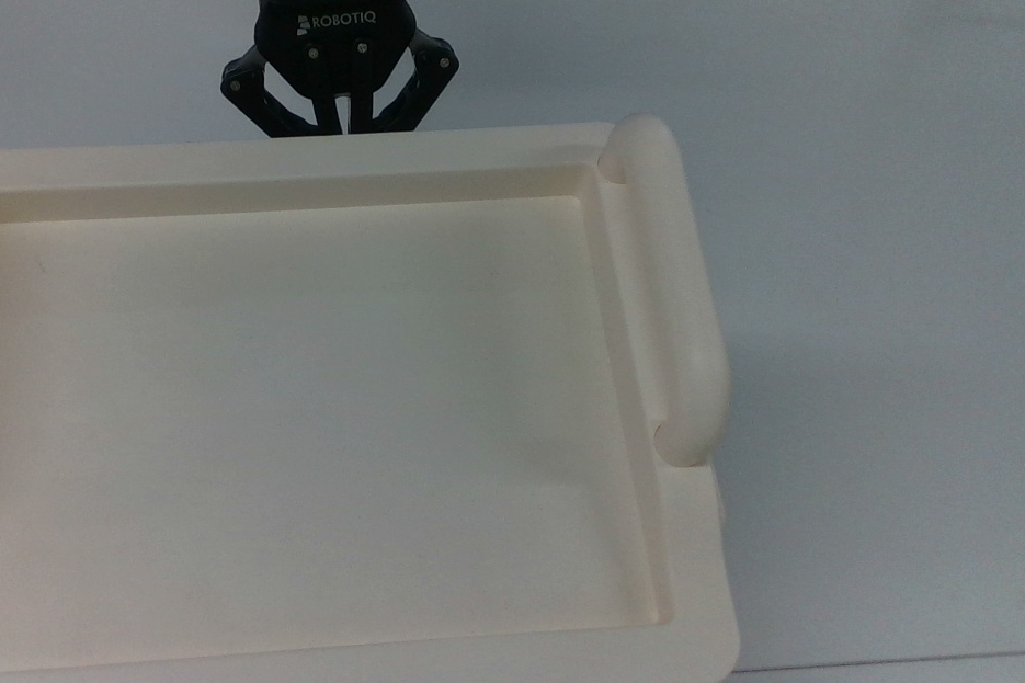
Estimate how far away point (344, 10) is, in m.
0.492
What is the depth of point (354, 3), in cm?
46.8
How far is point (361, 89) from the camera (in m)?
0.508
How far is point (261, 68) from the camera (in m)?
0.511
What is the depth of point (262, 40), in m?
0.497
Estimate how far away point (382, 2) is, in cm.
49.1
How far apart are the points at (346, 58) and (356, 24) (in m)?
0.018
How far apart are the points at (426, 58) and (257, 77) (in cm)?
9.0
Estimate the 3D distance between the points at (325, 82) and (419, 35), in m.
0.055
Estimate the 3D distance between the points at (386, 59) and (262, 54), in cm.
6.4
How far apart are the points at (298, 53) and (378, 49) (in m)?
0.041
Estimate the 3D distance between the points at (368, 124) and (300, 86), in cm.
4.2
